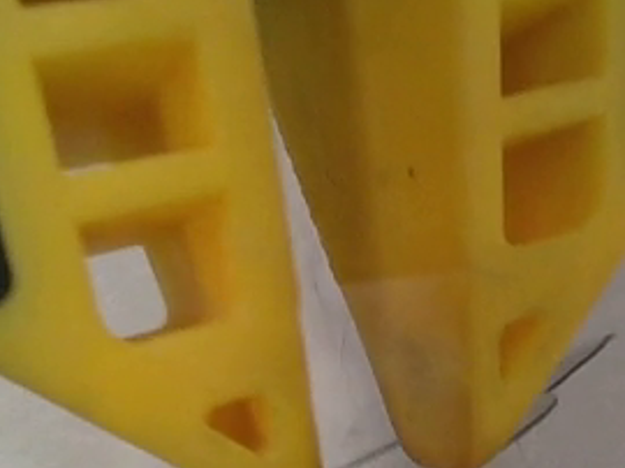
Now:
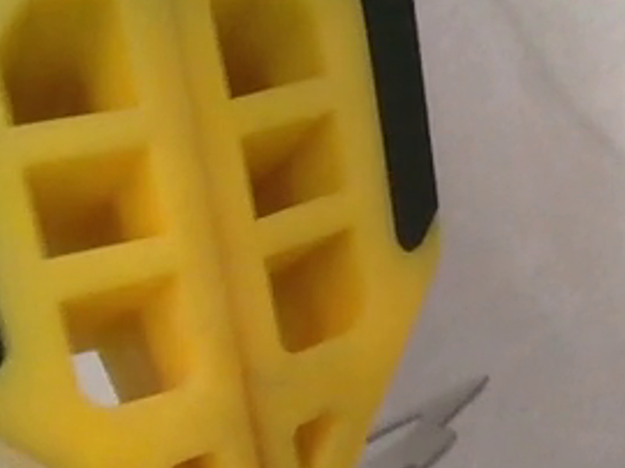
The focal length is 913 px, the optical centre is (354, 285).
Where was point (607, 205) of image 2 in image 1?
out of view
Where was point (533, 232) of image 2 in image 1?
out of view
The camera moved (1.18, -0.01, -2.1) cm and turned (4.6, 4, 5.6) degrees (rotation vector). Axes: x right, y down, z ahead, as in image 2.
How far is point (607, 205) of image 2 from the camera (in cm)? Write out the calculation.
Match in image 1: out of view, so can't triangulate
Depth ≈ 39.0 cm
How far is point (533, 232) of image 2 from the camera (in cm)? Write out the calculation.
Match in image 1: out of view, so can't triangulate
Depth ≈ 37.3 cm
